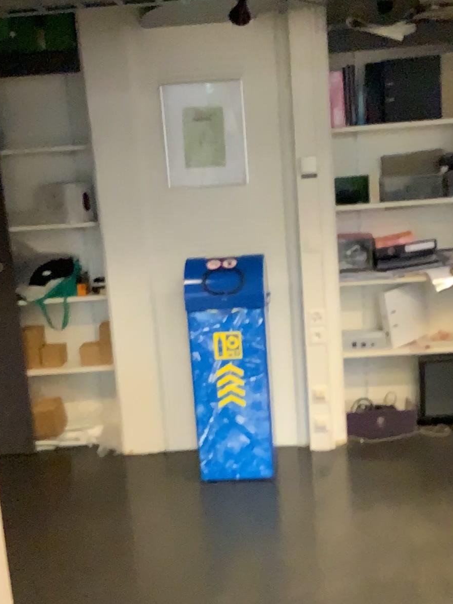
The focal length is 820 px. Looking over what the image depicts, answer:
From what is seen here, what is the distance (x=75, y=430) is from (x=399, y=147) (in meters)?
2.42

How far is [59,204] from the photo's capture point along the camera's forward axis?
15.0 feet

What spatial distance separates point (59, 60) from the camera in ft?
13.4

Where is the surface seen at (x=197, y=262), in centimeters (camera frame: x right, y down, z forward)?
(-14, -19, 390)

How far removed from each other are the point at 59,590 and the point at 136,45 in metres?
2.61

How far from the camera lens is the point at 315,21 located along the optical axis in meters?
4.00

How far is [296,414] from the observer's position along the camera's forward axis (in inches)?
169

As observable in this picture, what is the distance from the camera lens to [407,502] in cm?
355

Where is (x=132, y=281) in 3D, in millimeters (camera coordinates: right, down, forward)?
(-493, -108, 4322)

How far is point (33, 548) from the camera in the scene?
3.35 metres

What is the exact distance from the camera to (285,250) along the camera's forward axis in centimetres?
422

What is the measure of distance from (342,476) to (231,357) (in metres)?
0.80

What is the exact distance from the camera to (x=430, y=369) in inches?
178

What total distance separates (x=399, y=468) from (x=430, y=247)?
3.96ft

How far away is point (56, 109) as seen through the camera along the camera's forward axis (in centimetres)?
453

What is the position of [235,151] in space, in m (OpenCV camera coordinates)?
(0.05, -0.76, 4.18)

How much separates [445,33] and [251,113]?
1019 millimetres
